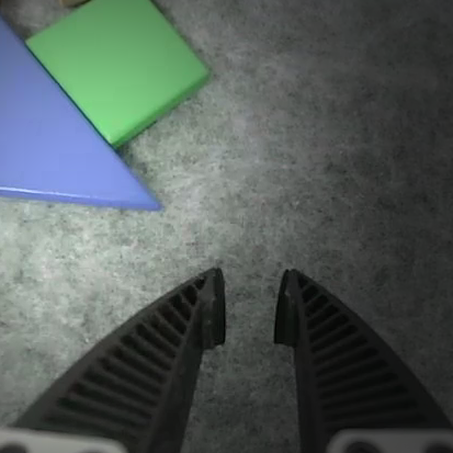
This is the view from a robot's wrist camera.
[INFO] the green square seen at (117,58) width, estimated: 1.4 in
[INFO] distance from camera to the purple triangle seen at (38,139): 5.0 in
